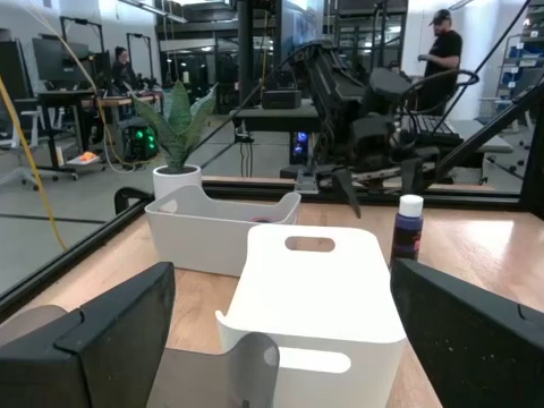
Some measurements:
pixel [248, 197] depth (cm): 78
pixel [64, 172] depth (cm): 396
pixel [118, 81] depth (cm): 449
